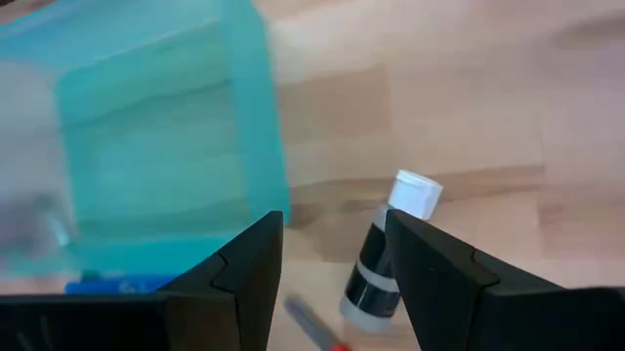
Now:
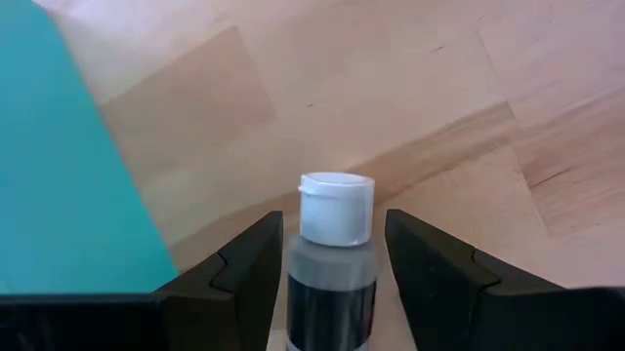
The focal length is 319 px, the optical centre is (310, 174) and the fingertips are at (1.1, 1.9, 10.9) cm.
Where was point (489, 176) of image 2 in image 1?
[516, 208]
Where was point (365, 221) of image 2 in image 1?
[430, 209]
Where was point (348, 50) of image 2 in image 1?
[451, 100]
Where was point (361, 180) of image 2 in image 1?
[435, 184]
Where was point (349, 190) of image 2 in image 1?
[429, 187]
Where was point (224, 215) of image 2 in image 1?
[335, 179]
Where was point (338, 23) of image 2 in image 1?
[450, 82]
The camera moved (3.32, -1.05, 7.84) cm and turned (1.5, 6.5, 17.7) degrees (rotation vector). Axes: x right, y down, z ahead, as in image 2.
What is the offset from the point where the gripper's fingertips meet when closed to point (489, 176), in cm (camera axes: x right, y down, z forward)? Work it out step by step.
In image 1: (516, 208)
Lens distortion: small, but the point shifts too little to triangulate reliably
Depth by eye ≈ 12.3 cm
Right of the camera = (x - centre x) · depth / focal length = (489 - 310) · 12.3 / 319 = 6.9 cm
Down from the camera = (y - centre y) · depth / focal length = (176 - 174) · 12.3 / 319 = 0.1 cm
From the fingertips = (right, down, depth) - fingertips = (6.9, 0.1, 12.3) - (1.1, 1.9, 10.9) = (5.8, -1.8, 1.4) cm
Between the fingers? no
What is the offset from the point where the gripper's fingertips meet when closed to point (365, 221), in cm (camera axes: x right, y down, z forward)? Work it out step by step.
In image 1: (430, 209)
Lens distortion: small
Without the rotation = (430, 209) rotated by (-1.5, -6.5, -17.7) degrees = (397, 184)
Disparity in y = 184 - 221 = -37 px
Pixels from centre = 184 - 174 = 10 px
Depth = (focal length · move down - pixels from centre · move ahead) / disparity = (319 · (-1.05) - 10 · 7.84) / (-37) = (-334.95 - 78.4) / (-37) = -413.35 / (-37) = 11.2 cm
Right of the camera = (x - centre x) · depth / focal length = (365 - 310) · 11.2 / 319 = 1.9 cm
Down from the camera = (y - centre y) · depth / focal length = (221 - 174) · 11.2 / 319 = 1.7 cm
From the fingertips = (right, down, depth) - fingertips = (1.9, 1.7, 11.2) - (1.1, 1.9, 10.9) = (0.8, -0.2, 0.3) cm
Between the fingers? yes
